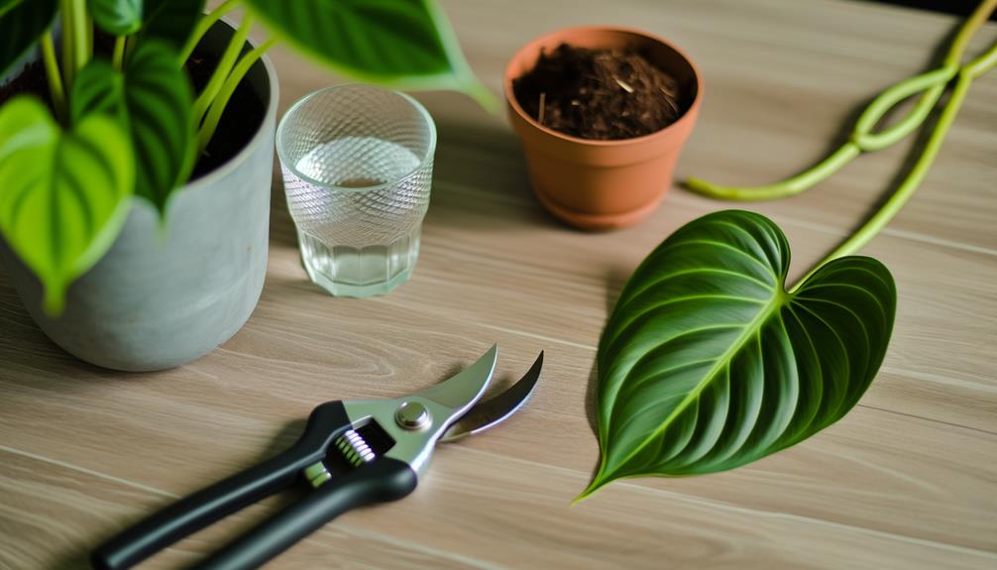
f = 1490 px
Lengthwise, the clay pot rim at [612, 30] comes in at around 10.5 cm.
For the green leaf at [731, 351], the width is 15.6 cm.
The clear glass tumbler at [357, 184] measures 7.4 cm across.
